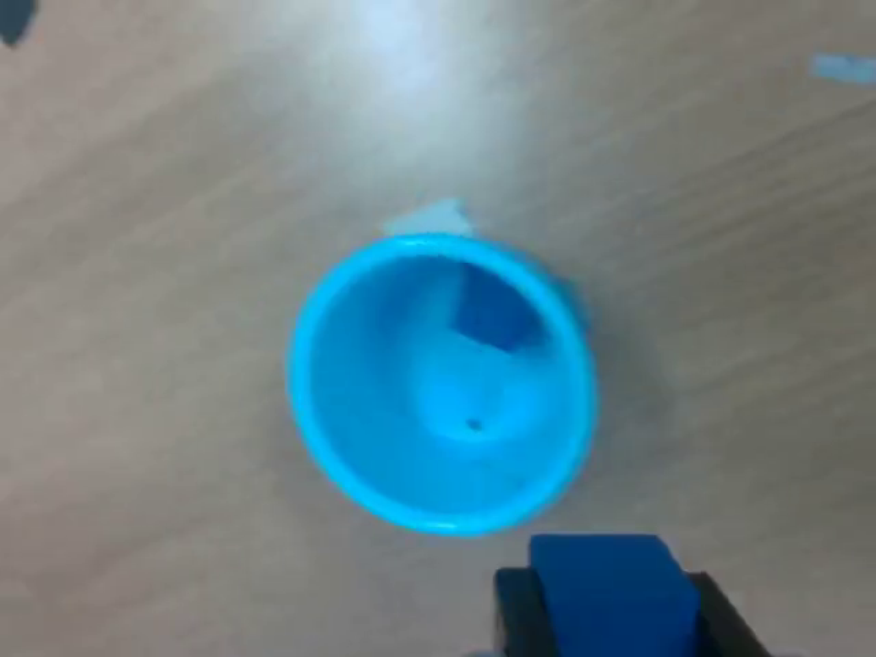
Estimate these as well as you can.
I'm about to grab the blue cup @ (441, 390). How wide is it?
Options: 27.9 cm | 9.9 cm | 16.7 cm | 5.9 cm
9.9 cm
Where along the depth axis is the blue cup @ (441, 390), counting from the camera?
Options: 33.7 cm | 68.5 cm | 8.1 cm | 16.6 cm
33.7 cm
